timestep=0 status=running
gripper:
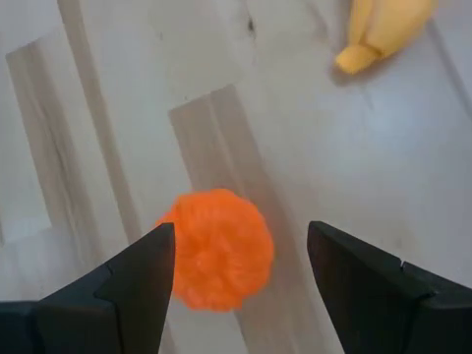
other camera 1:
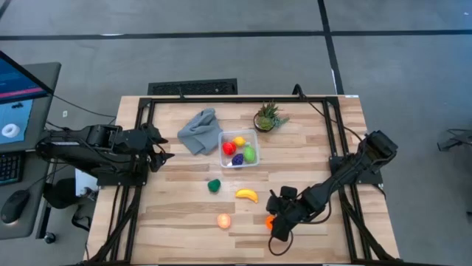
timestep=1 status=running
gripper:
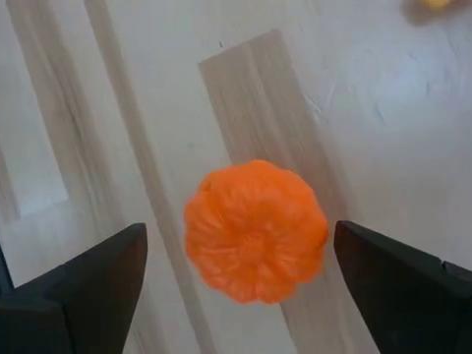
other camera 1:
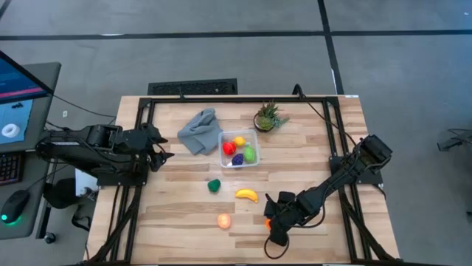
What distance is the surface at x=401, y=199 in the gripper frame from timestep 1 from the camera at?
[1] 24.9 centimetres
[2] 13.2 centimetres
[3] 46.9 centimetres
[2]

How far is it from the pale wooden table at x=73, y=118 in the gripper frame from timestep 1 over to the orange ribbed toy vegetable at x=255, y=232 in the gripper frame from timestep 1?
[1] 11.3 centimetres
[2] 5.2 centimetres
[1]

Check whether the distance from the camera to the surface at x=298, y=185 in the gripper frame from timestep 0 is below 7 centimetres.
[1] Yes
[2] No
[2]

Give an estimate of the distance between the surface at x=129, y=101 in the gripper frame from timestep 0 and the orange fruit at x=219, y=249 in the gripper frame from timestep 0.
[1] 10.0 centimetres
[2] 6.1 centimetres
[1]

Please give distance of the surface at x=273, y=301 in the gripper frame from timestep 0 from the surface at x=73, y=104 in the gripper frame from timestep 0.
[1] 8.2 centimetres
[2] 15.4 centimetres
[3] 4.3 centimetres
[2]

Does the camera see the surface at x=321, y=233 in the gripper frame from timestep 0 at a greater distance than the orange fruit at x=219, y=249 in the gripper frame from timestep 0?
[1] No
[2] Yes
[1]

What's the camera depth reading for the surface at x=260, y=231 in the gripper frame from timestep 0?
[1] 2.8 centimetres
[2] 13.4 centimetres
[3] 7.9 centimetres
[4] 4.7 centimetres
[2]

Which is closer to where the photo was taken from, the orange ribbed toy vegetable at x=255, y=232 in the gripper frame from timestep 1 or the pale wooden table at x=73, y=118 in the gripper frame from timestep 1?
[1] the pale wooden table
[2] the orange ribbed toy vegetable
[2]

